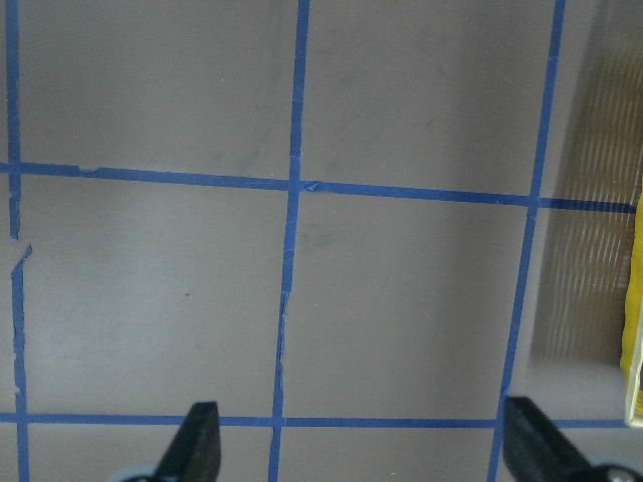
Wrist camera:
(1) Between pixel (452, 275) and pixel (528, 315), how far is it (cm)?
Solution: 9.5 centimetres
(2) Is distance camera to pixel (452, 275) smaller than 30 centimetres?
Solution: nope
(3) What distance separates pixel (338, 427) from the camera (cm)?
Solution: 48.1 centimetres
